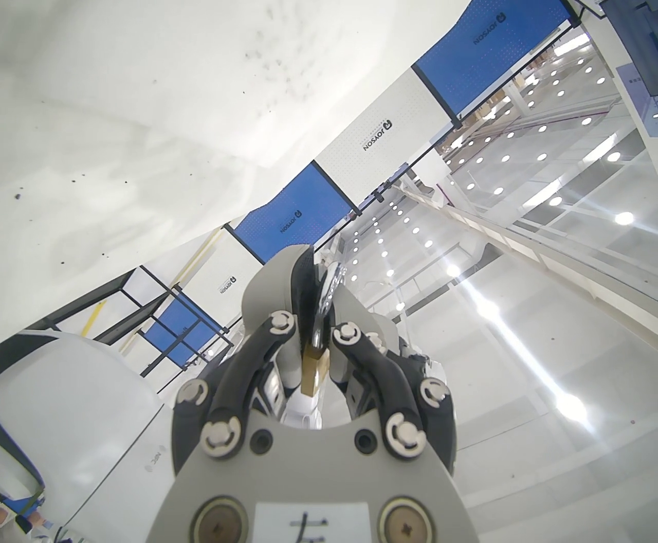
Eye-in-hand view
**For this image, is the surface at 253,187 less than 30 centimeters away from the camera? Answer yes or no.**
no

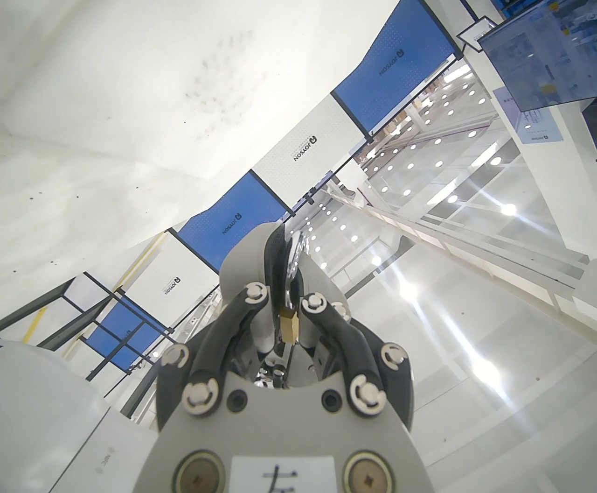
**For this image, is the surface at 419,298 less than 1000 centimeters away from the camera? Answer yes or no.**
yes

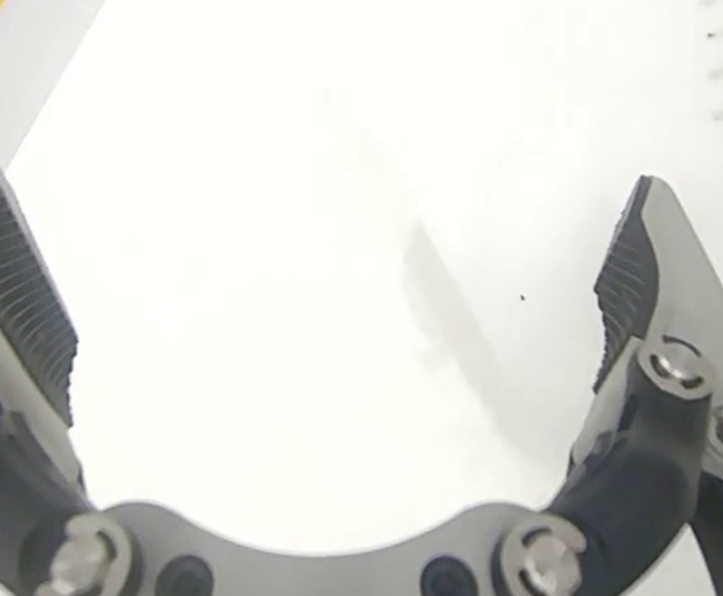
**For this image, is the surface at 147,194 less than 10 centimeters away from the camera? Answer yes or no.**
no

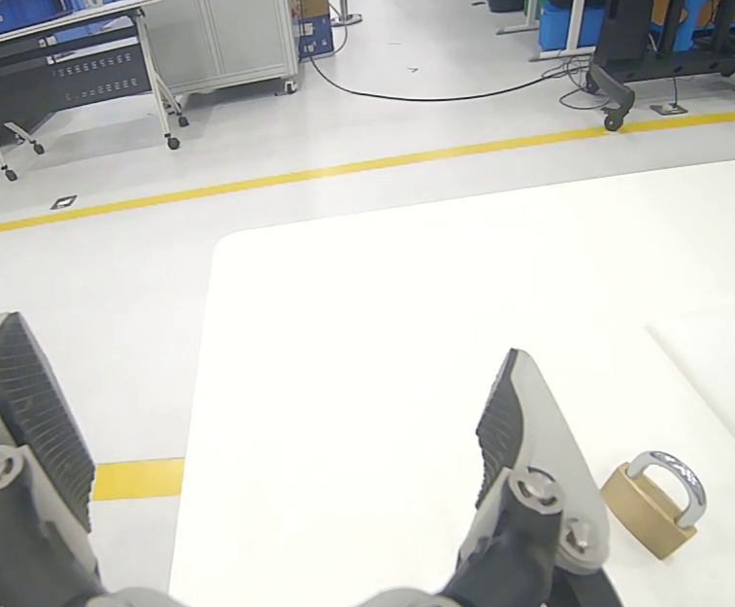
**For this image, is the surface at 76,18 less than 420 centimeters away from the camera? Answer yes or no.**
yes

